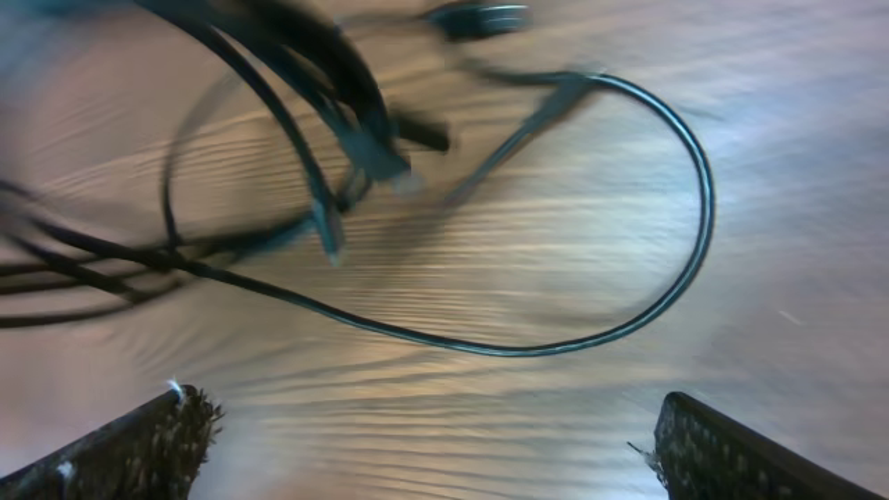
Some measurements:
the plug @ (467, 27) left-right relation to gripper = right
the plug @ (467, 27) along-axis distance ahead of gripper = 191 millimeters
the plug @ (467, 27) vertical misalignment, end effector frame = up 78 millimeters
